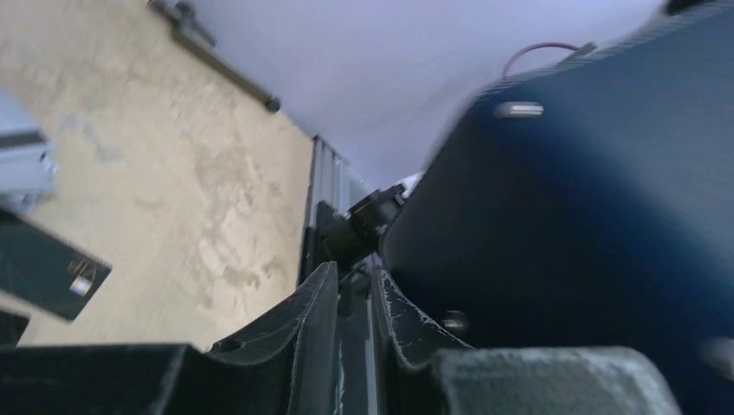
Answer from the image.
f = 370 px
measured depth of the spot at pixel x=276, y=162 (cm): 59
distance from camera to the spot at pixel x=379, y=53 (cm): 66
distance between the spot at pixel x=276, y=162 and the spot at pixel x=329, y=156 (cm): 18
the spot at pixel x=291, y=68 z distance from camera (cm): 67
the spot at pixel x=379, y=53–the spot at pixel x=239, y=198 distance (cm): 37
